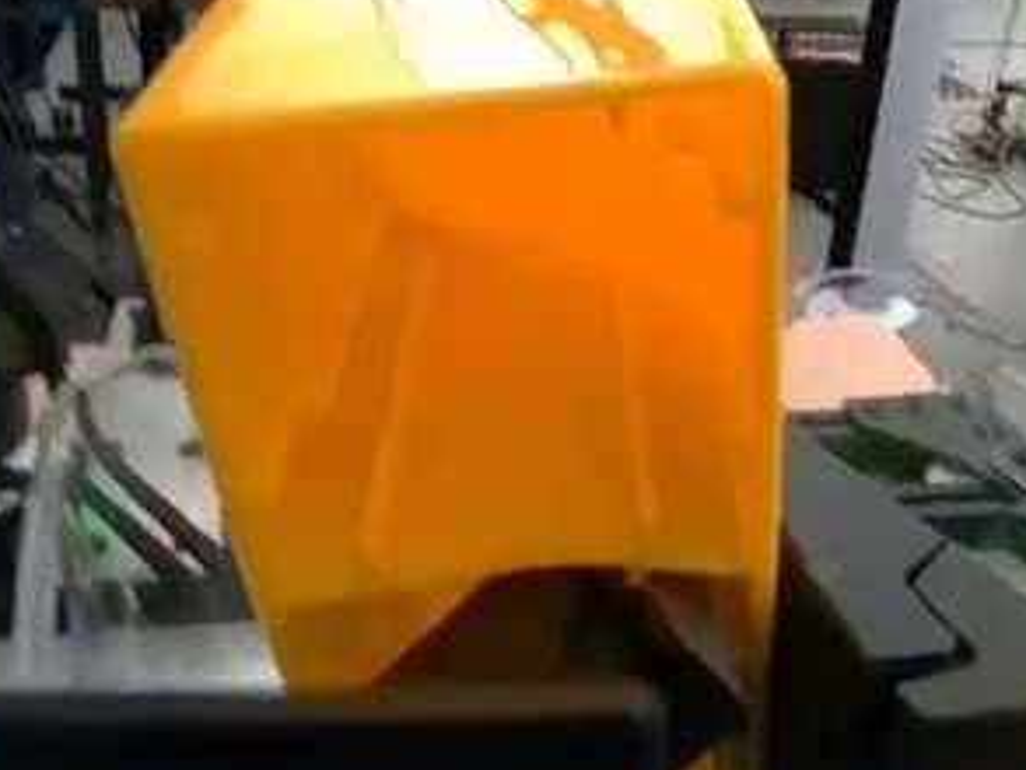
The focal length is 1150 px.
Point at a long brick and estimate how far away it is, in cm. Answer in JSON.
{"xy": [463, 271], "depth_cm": 6.5}
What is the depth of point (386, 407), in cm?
6.7
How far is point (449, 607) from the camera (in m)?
0.072
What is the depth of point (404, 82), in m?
0.065
